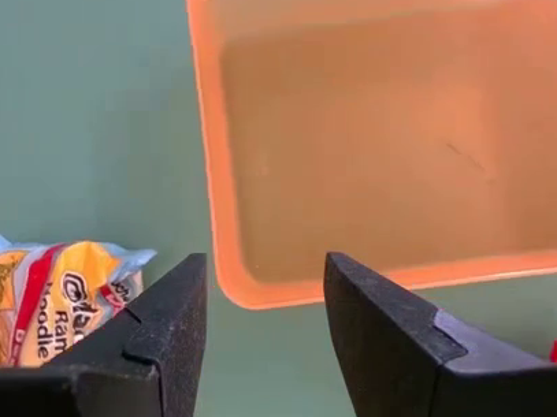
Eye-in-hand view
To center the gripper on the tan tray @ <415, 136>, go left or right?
right
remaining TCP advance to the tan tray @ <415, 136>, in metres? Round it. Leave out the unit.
0.19
